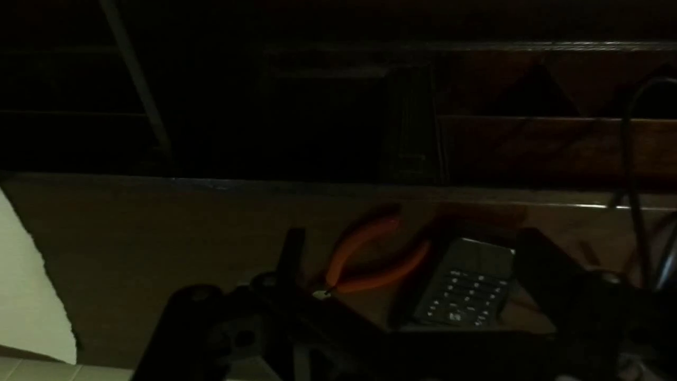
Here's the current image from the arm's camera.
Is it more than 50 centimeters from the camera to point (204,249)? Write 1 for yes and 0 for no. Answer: 0
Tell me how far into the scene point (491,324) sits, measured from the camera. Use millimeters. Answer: roughly 275 millimeters
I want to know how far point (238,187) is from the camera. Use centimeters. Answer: roughly 25.7 centimeters
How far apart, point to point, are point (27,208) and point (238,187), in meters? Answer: roughly 0.171 meters
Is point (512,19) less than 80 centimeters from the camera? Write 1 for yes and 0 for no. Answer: 1
